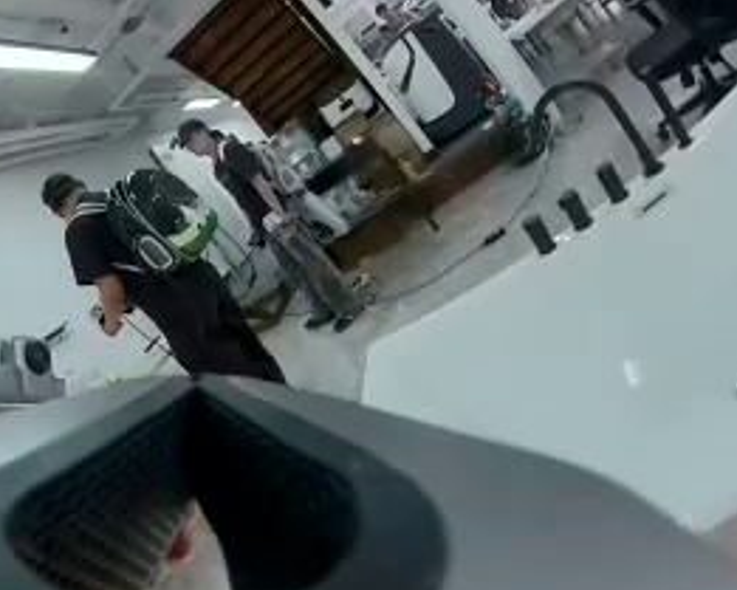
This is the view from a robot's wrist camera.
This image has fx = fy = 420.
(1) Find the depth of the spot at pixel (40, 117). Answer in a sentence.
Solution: From where the picture was taken, the spot at pixel (40, 117) is about 2.52m away.
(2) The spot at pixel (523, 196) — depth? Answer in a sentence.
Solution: In this image, the depth of the spot at pixel (523, 196) is roughly 2.59m.
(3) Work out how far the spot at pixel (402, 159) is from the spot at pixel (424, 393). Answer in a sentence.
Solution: The spot at pixel (424, 393) lies at a distance from the spot at pixel (402, 159) of about 2.73m.
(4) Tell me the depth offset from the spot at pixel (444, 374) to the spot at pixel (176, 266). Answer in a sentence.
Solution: From the camera, the spot at pixel (176, 266) is more distant than the spot at pixel (444, 374) by 0.56m.
